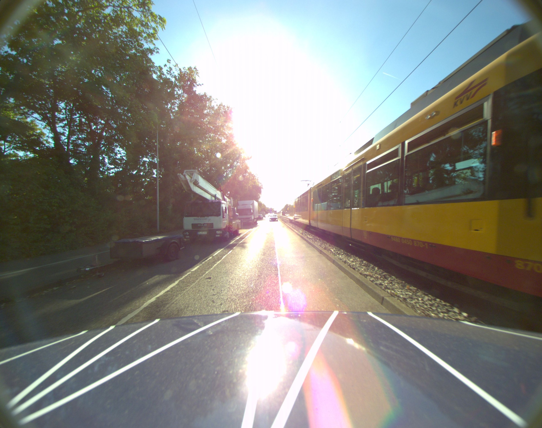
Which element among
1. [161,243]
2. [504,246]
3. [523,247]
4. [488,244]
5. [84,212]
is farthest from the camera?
[84,212]

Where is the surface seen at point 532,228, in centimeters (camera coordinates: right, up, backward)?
(272, -13, -199)

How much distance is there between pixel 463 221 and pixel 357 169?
3779mm

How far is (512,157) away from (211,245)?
35.2 ft

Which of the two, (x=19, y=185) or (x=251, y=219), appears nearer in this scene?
(x=19, y=185)

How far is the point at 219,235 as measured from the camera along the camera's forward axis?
33.5 feet

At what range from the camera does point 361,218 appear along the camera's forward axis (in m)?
5.70

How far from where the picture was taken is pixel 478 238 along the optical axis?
2.44m

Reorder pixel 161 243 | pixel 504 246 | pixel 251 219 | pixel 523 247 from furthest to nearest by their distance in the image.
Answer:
pixel 251 219, pixel 161 243, pixel 504 246, pixel 523 247

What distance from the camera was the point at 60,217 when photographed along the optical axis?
7.86 meters

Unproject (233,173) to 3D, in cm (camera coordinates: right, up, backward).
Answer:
(-877, 964, -4279)

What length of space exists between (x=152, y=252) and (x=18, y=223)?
526cm

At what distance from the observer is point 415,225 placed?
3537 mm

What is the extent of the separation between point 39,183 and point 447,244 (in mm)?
12520

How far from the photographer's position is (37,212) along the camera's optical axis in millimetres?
7265

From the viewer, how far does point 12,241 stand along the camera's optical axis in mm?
6463

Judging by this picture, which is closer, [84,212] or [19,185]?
[19,185]

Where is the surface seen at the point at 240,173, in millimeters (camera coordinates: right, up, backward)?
(-6660, 9068, -40188)

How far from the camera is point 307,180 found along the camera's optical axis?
2410 centimetres

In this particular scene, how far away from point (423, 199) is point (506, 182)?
1.14 meters

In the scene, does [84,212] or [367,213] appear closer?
[367,213]

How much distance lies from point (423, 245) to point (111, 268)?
742 cm

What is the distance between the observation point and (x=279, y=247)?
30.5 ft
